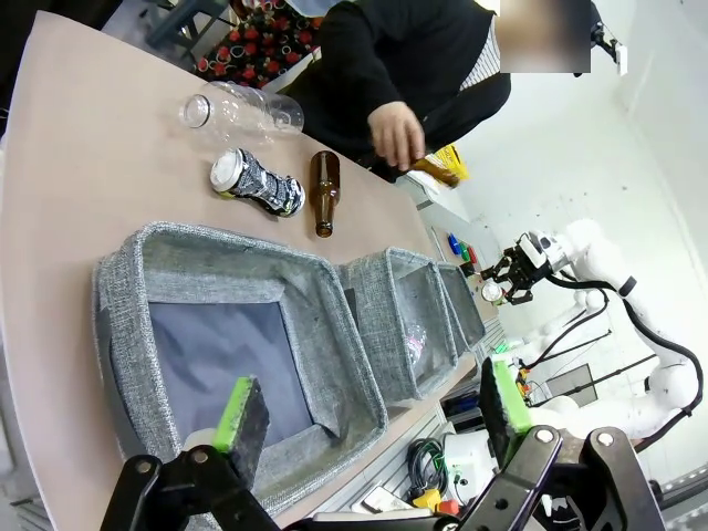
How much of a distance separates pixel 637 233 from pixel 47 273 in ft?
12.46

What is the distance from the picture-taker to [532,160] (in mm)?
3372

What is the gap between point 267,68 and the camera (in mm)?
1395

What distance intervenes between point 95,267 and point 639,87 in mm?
3212

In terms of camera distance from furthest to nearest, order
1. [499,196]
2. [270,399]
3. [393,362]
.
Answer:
1. [499,196]
2. [393,362]
3. [270,399]

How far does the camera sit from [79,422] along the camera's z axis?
22.6 centimetres

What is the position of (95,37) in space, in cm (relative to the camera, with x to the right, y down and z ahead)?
(-31.4, -28.4, 35.3)

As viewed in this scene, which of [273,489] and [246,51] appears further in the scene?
[246,51]

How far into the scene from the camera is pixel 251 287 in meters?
0.45

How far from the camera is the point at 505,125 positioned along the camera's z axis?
337.5cm

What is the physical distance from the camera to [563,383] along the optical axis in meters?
3.08

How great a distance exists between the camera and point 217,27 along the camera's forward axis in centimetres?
211.8

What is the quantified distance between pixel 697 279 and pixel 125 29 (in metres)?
4.50

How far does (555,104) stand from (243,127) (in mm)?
3499

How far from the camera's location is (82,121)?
316 millimetres

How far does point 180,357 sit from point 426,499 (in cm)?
68.4

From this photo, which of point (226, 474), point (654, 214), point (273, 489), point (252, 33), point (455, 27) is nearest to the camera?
point (226, 474)

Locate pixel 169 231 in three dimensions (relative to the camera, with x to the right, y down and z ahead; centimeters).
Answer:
(-13.5, -2.9, 27.2)

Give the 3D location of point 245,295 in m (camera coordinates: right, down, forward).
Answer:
(-0.122, 0.027, 0.435)

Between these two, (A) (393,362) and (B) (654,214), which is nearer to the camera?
(A) (393,362)

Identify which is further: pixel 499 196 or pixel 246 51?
pixel 499 196

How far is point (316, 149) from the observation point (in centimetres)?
79.0

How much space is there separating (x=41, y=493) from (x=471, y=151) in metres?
3.87
